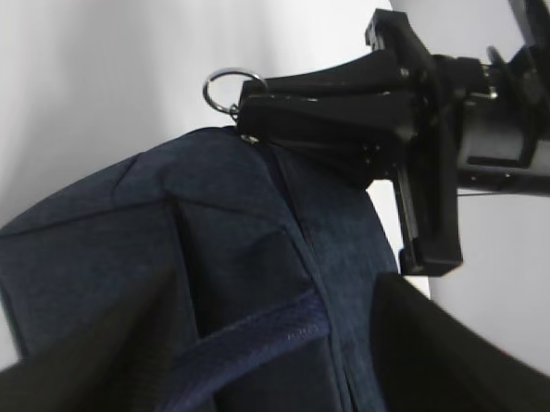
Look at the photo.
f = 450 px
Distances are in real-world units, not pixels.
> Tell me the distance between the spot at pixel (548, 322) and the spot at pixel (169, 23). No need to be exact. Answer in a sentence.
I'd say 65 cm.
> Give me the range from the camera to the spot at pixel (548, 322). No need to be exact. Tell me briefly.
Roughly 67 cm.
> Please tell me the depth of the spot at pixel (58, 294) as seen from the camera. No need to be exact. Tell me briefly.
About 24 cm.
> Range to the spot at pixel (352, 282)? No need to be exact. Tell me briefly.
22 cm.
